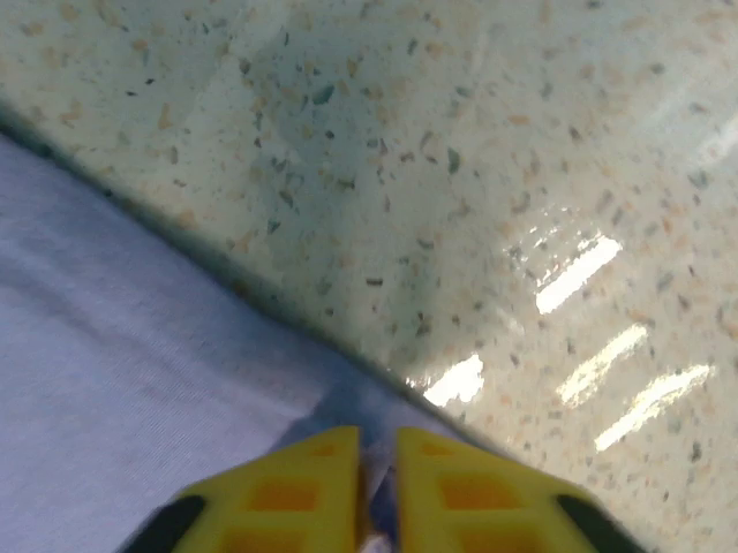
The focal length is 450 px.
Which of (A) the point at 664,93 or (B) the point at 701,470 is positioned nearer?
(A) the point at 664,93

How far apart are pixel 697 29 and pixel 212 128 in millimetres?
82

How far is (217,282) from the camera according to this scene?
0.092 meters

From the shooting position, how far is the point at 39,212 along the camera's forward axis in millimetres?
80

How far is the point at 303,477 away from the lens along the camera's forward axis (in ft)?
0.230

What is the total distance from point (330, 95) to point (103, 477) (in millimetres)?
96

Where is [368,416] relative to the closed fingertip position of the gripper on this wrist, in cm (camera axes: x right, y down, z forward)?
(-0.2, -0.5, 0.7)

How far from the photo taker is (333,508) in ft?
0.198

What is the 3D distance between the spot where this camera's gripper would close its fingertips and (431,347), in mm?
24

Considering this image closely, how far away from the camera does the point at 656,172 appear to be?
0.082 m

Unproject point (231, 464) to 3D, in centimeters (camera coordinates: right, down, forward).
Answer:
(-3.1, 4.1, 10.1)

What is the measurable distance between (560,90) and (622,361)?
61 mm

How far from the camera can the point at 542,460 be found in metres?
0.114

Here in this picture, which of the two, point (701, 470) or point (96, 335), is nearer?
point (96, 335)

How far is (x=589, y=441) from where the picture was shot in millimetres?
111

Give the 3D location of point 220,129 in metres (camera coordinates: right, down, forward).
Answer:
(-0.027, -0.027, 0.080)

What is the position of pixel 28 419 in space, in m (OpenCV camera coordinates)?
(-0.071, 0.029, 0.093)

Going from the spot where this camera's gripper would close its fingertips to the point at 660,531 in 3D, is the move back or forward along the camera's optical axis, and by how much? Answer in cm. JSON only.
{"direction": "forward", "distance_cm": 3.2}

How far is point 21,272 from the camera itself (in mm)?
82

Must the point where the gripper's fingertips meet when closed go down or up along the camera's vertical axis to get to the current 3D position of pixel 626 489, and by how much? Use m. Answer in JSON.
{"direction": "down", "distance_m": 0.020}

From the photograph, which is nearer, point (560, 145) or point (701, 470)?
point (560, 145)

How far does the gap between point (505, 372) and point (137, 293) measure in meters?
0.079

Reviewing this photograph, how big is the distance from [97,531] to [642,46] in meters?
0.151

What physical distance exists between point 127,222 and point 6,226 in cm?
1.9

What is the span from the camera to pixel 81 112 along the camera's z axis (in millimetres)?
79
